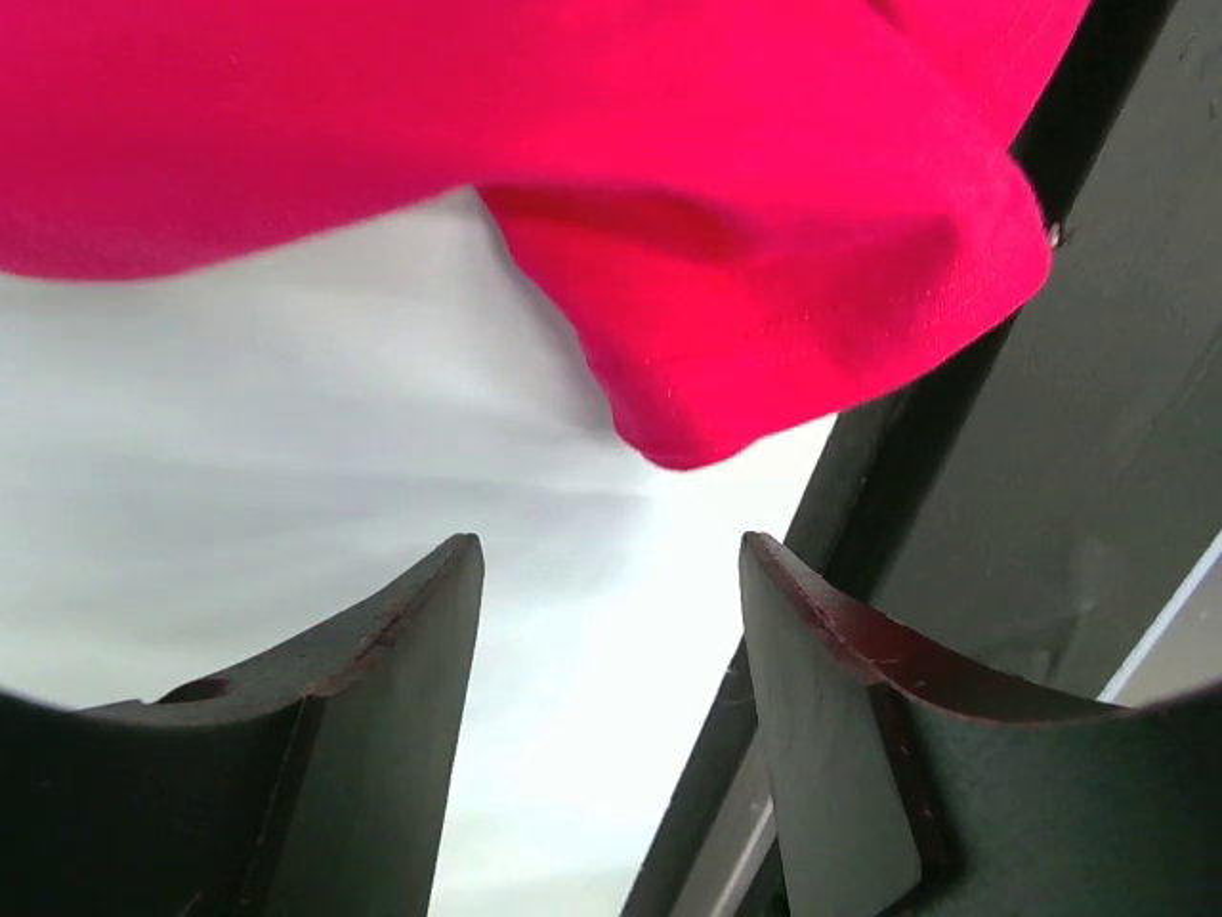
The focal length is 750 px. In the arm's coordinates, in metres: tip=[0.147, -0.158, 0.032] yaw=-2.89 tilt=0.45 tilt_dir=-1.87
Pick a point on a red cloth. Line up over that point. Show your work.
Red cloth: pixel (770, 205)
Spot straight below the gripper: (578, 482)
Error right in the image ~ 0.032 m
Error up in the image ~ 0.064 m
Image right, in the arm's axes = (cos(yaw), sin(yaw)) = (cos(-2.89), sin(-2.89)) = (-0.969, -0.249)
Image up, in the arm's axes = (-sin(yaw), cos(yaw)) = (0.249, -0.969)
Move = error right * image right + error up * image up = 0.032 * (-0.969, -0.249) + 0.064 * (0.249, -0.969) = (-0.015, -0.070) m
Target = tip + move = (0.147, -0.158) + (-0.015, -0.070) = (0.132, -0.228) m
Length of the move = sqrt((-0.015)**2 + (-0.070)**2) = 0.072 m
Already lined up (within 0.02 m)? 0.072 >= 0.02, so no
